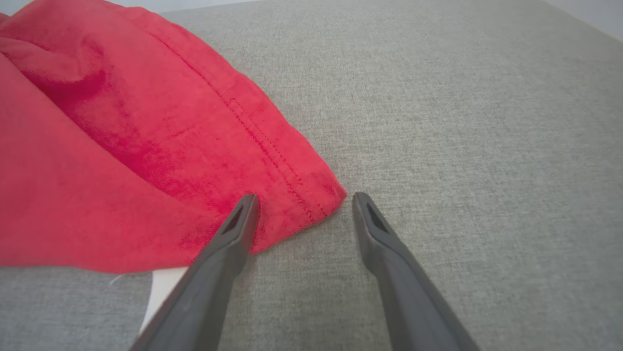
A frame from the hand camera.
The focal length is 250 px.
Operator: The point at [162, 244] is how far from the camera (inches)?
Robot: That's 4 in.
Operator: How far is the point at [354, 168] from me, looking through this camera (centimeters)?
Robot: Roughly 12 cm.
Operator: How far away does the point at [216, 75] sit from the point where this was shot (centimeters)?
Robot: 15 cm from the camera.
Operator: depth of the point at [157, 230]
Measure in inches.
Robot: 4 in, roughly.
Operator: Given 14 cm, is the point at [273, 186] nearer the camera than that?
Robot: Yes
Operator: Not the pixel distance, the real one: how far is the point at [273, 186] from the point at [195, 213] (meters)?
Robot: I get 0.04 m.
